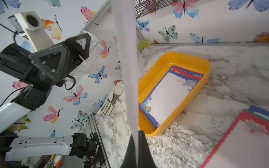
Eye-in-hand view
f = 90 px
Q: Need the closer of the red-edged sheet @ column 187, row 74 and point column 72, row 131 to the camera.
A: red-edged sheet @ column 187, row 74
Q: Estimate depth: point column 148, row 45. Answer in meters.
A: 0.563
Q: At what distance from the camera does point column 145, row 152 appear, in meters?
A: 0.067
